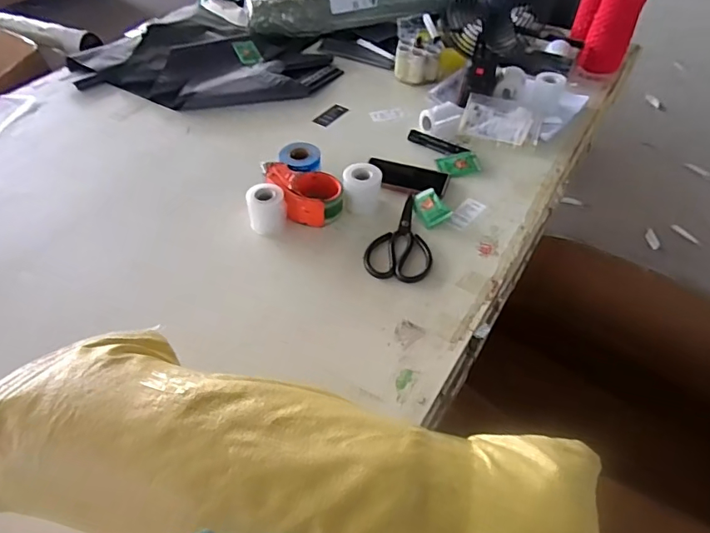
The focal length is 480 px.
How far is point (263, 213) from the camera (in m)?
0.794
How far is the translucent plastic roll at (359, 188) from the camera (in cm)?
85.8
